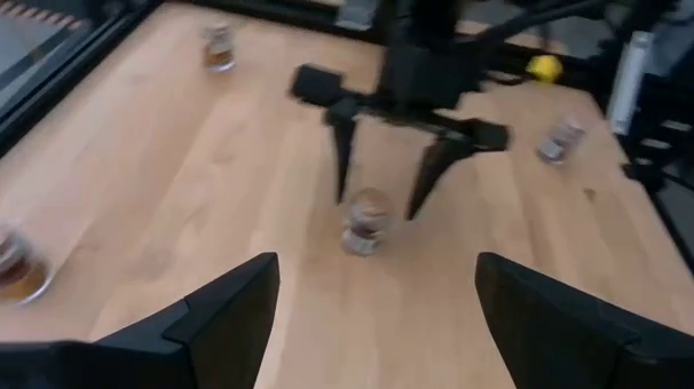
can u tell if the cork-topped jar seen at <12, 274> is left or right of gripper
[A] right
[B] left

[B]

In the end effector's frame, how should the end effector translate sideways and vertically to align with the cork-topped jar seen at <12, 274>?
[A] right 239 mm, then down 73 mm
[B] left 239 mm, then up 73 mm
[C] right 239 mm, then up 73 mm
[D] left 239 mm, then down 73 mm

[D]

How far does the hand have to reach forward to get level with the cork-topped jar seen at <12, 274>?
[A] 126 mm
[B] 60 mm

[A]

